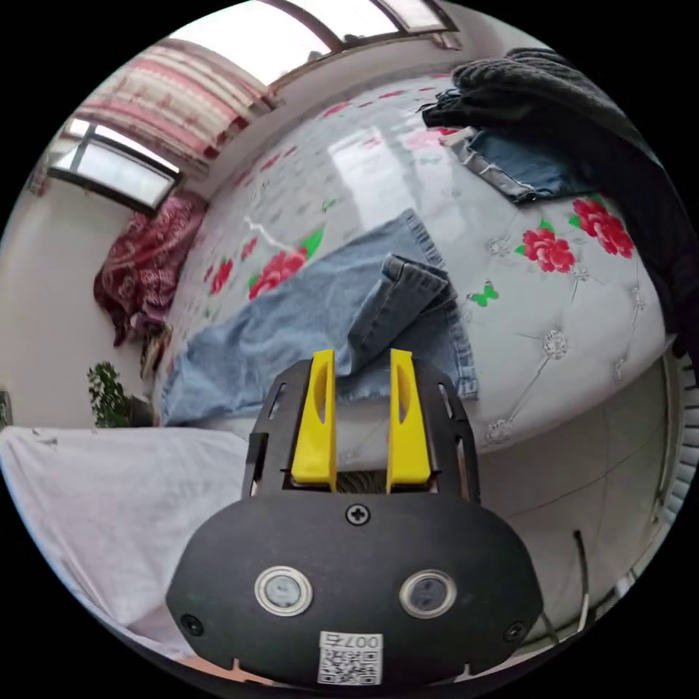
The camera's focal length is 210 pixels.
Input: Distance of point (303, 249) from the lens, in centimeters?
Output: approx. 40.8 centimeters
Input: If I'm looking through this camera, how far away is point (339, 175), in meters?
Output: approx. 0.425 meters
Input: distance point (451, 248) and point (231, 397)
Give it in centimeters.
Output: approx. 50.9 centimeters
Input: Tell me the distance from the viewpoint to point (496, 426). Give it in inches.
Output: approx. 7.6 inches
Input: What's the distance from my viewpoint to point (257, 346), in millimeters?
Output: approx. 389 millimeters
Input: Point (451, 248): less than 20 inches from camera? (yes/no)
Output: yes
